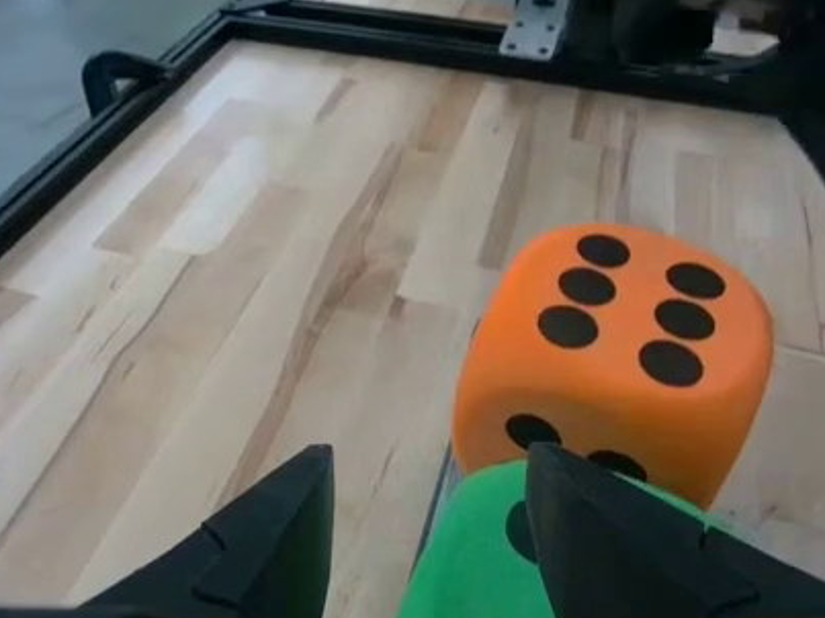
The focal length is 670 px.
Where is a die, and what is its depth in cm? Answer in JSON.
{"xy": [621, 348], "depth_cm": 18.2}
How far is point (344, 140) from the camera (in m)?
0.561
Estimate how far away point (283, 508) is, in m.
0.079
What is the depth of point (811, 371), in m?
0.391
